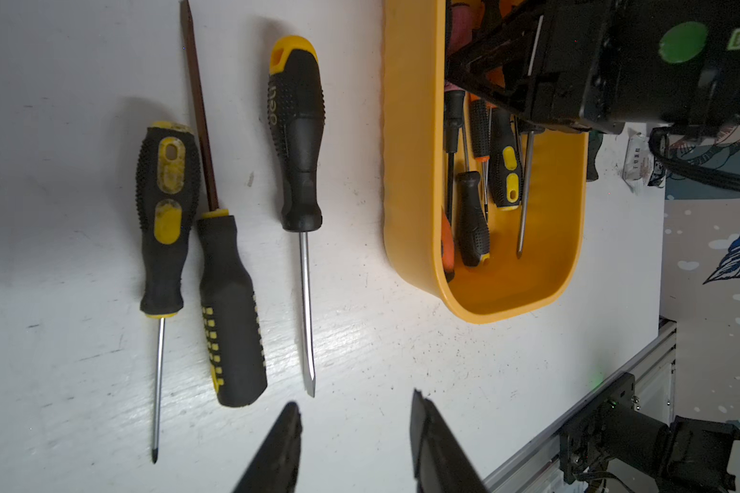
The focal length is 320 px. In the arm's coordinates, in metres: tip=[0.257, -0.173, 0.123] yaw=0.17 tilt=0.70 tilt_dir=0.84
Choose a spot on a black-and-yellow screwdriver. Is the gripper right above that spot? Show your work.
Black-and-yellow screwdriver: pixel (169, 163)
Going straight down, the gripper lands at: (265, 326)
Gap right in the image ≈ -0.042 m
Gap up in the image ≈ 0.076 m
Image right, in the arm's axes = (cos(yaw), sin(yaw)) = (cos(0.17), sin(0.17)) = (0.986, 0.169)
Image up, in the arm's axes = (-sin(yaw), cos(yaw)) = (-0.169, 0.986)
Move = gap right × image right + gap up × image up = -0.042 × (0.986, 0.169) + 0.076 × (-0.169, 0.986) = (-0.054, 0.068) m
Goal = tip + move = (0.257, -0.173) + (-0.054, 0.068) = (0.203, -0.105) m
Length of the move = √((-0.054)² + 0.068²) = 0.087 m
Lined up (within 0.02 m)? 0.087 ≥ 0.02, so no
